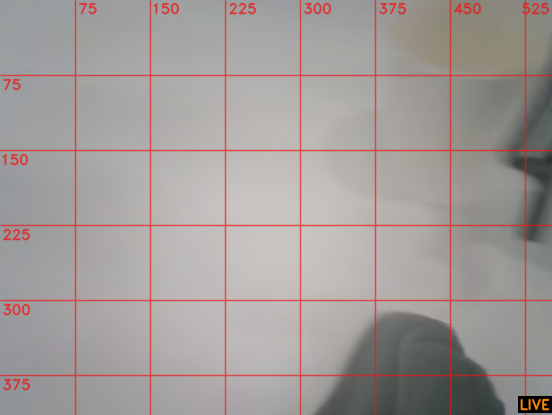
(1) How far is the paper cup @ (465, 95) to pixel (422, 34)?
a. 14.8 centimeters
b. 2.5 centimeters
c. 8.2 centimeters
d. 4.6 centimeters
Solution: d
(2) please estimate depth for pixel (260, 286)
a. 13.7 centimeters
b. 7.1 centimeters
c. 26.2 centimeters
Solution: c
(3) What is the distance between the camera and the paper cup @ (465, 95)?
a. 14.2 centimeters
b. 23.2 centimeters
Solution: b
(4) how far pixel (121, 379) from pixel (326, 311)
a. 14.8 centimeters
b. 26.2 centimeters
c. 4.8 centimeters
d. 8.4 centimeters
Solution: d
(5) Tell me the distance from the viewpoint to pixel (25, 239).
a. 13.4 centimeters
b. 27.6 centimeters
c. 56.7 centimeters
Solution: b
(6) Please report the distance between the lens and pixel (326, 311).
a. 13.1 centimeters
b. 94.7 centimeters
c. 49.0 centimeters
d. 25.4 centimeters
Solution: d
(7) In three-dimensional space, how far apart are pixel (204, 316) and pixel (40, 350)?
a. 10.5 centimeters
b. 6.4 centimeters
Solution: b
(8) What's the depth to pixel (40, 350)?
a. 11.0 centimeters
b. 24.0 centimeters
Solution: b
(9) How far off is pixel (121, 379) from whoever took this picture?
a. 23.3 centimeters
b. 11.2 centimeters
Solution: a
